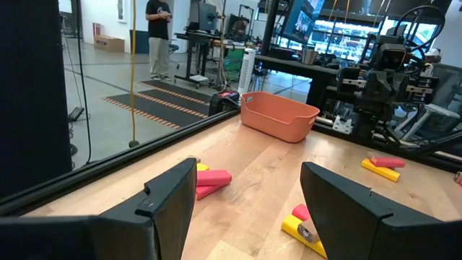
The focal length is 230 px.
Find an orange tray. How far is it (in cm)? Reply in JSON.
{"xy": [268, 105], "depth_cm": 74.3}
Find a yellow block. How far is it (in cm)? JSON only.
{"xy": [388, 173], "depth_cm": 50.1}
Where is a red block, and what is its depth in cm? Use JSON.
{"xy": [215, 177], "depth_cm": 35.7}
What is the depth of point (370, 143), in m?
0.663
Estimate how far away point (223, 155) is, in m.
0.485
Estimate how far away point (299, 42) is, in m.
1.507
